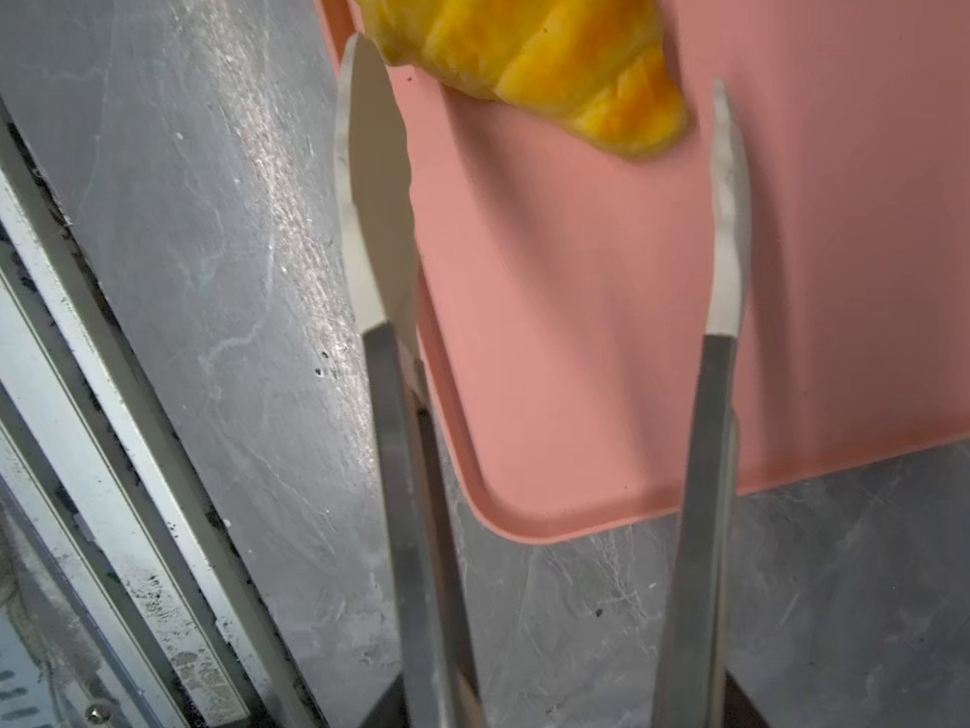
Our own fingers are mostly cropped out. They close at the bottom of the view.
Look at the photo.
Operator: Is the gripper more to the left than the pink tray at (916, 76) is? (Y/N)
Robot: Y
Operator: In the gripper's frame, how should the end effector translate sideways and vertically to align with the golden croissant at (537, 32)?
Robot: left: 0.4 cm / up: 10.9 cm
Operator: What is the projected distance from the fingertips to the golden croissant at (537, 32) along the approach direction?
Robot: 11.0 cm
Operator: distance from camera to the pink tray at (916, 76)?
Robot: 19.1 cm
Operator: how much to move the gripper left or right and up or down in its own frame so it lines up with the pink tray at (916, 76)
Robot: right: 13.6 cm / up: 10.2 cm
